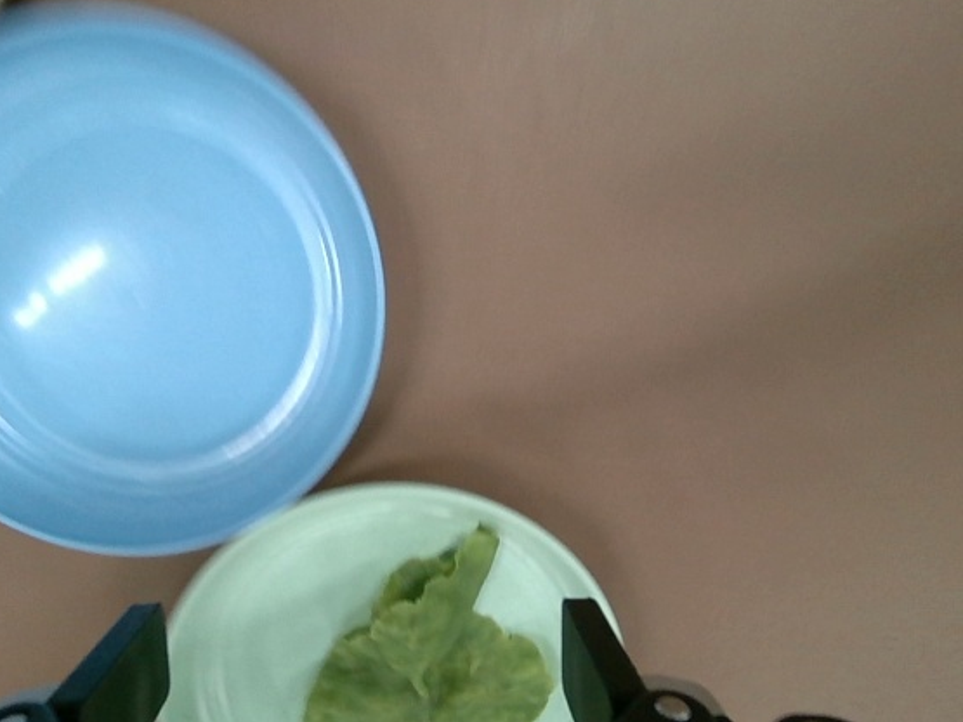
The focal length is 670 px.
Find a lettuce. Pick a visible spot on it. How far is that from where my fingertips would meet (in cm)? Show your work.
Where the fingertips would meet: pixel (367, 609), depth ≈ 16.4 cm
Lettuce: pixel (434, 684), depth ≈ 26.1 cm
Forward = object depth − fingertip depth = 26.1 − 16.4 = 9.7 cm
Right of the fingertips ≈ 2.0 cm
Down from the fingertips ≈ 6.5 cm
Straight-line distance = √(forward² + right² + down²) = √(9.7² + 2.0² + 6.5²) = 11.8 cm
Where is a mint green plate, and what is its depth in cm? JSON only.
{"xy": [261, 613], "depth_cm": 25.7}
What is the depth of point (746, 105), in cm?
24.3
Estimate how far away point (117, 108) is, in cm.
22.7
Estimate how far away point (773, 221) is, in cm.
25.2
